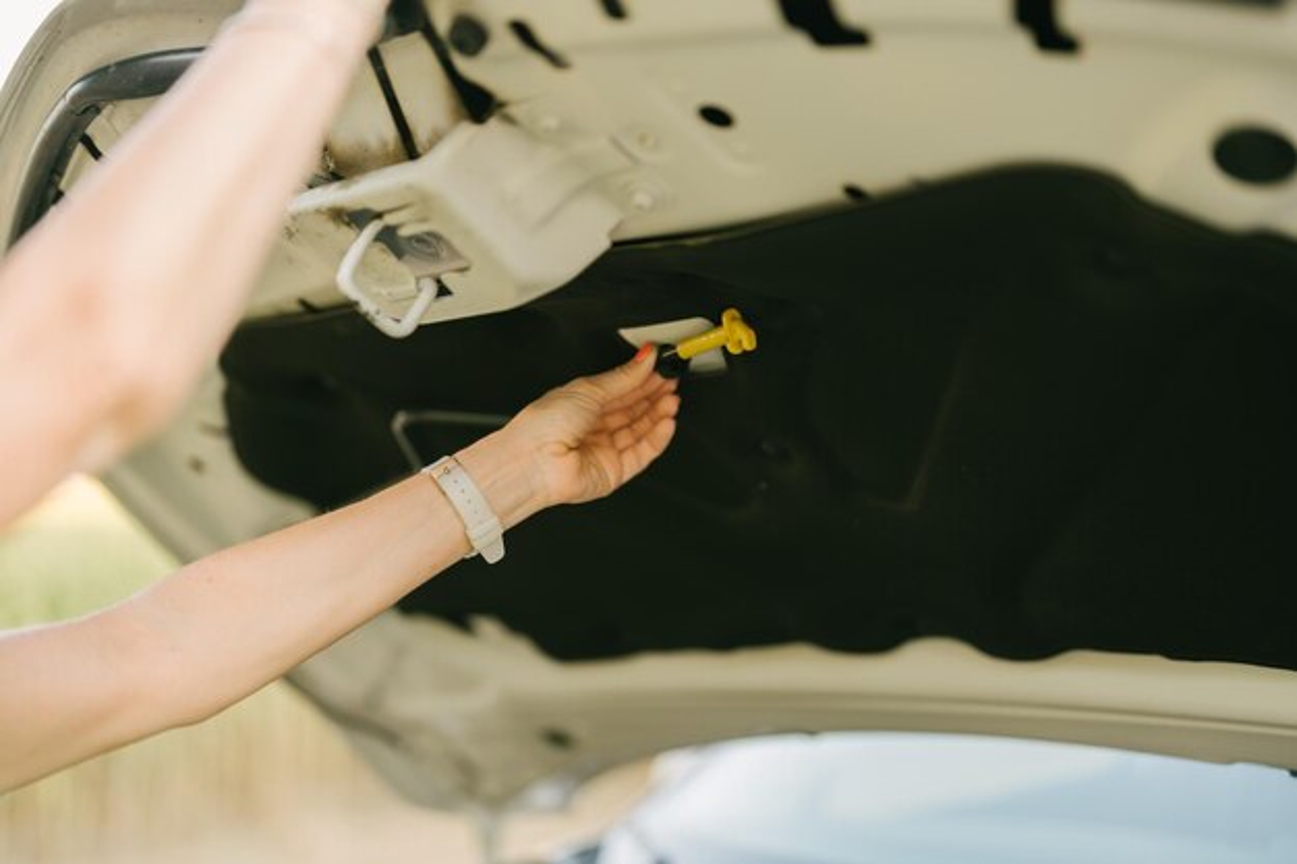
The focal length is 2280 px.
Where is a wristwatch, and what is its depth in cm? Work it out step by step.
Pixel: (469, 508)
Edge pixels: (440, 461), (500, 558)
Apparent span = √((500 − 440)² + (558 − 461)²) = 114 px
Actual span ≈ 6.7 cm
Depth = focal length × actual span / apparent span = 2280 × 6.7 / 114 = 134.0 cm
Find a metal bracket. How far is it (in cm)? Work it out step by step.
Pixel: (483, 220)
Edge pixels: (342, 262), (632, 170)
Apparent span = √((632 − 342)² + (262 − 170)²) = 304 px
Actual span ≈ 16.2 cm
Depth = focal length × actual span / apparent span = 2280 × 16.2 / 304 = 121.5 cm
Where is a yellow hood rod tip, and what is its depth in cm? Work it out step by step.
Pixel: (705, 342)
Edge pixels: (657, 367), (751, 328)
Apparent span = √((751 − 657)² + (367 − 328)²) = 102 px
Actual span ≈ 5.9 cm
Depth = focal length × actual span / apparent span = 2280 × 5.9 / 102 = 131.9 cm
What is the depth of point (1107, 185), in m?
1.14
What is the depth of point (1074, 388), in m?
1.26
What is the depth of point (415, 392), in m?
1.49
